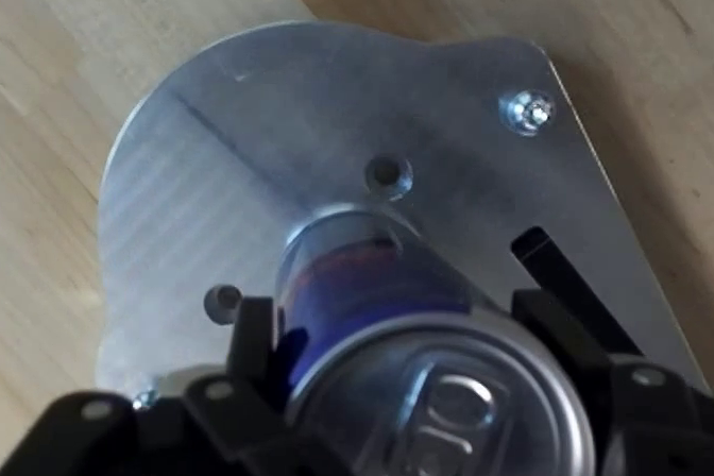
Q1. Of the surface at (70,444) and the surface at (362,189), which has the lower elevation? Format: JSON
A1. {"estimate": "surface at (362,189)"}

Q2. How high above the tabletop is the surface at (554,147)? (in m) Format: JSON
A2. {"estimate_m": 0.019}

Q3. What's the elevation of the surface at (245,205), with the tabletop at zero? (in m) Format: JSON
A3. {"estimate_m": 0.019}

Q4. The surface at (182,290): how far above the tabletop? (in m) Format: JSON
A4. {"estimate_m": 0.019}

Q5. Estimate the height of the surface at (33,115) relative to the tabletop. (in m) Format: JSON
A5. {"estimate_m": 0.000}

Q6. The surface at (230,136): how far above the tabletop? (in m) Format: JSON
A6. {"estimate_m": 0.019}

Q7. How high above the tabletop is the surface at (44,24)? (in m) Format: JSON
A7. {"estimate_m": 0.000}

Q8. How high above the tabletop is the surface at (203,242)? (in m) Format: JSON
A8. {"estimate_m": 0.019}

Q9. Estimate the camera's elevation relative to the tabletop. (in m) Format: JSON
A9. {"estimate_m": 0.271}

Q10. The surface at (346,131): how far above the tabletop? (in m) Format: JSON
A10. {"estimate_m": 0.019}

